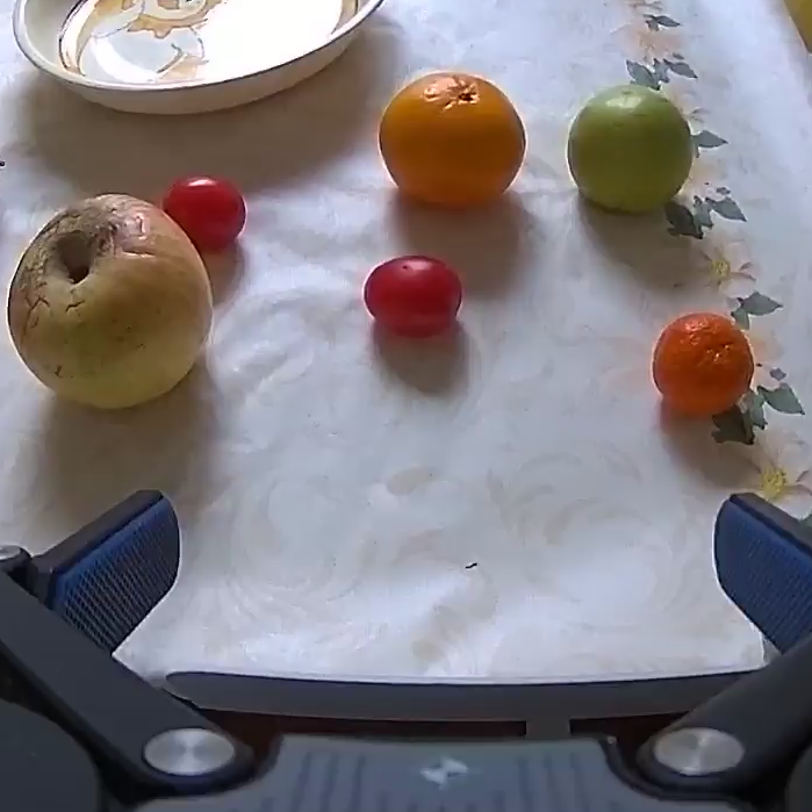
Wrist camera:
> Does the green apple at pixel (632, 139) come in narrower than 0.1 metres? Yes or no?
yes
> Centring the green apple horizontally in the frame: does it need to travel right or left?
left
